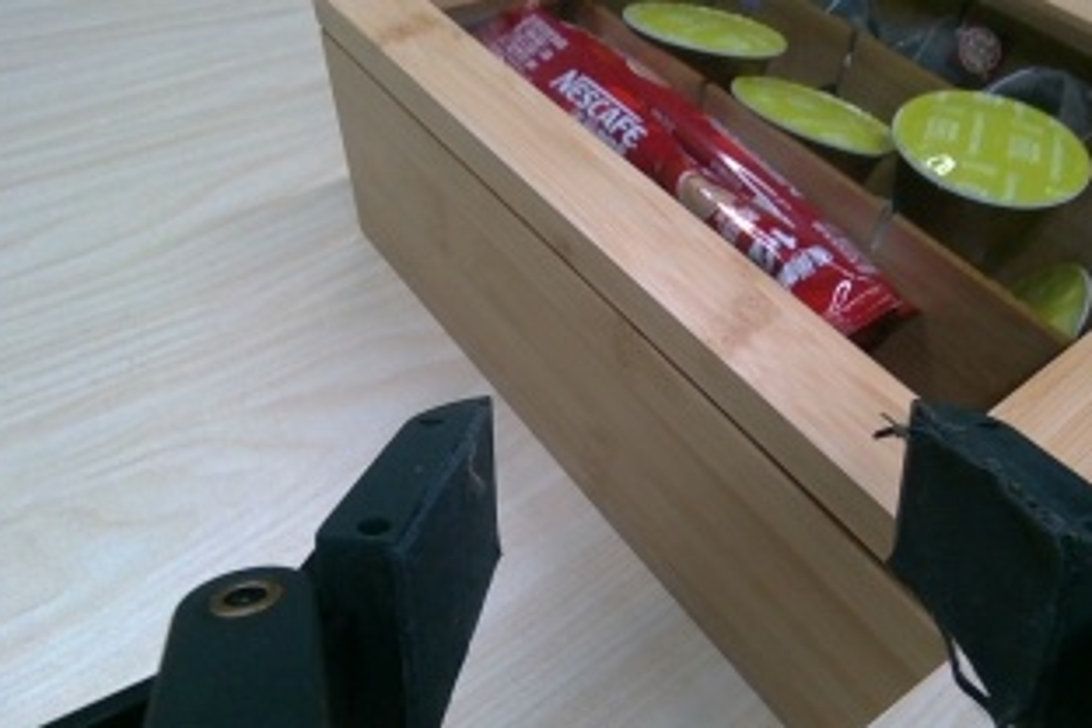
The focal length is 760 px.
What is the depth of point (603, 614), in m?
0.197
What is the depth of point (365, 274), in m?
0.263
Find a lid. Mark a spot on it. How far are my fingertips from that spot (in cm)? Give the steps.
Where the fingertips would meet: at (701, 470), depth ≈ 11.4 cm
Lid: at (978, 141), depth ≈ 20.4 cm
Forward = object depth - fingertip depth = 20.4 - 11.4 = 9.0 cm
Right of the fingertips ≈ 8.2 cm
Down from the fingertips ≈ -8.3 cm
Straight-line distance = sqrt(forward^2 + right^2 + down^2) = sqrt(9.0^2 + 8.2^2 + (-8.3)^2) = 14.7 cm
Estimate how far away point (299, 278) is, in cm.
25.9
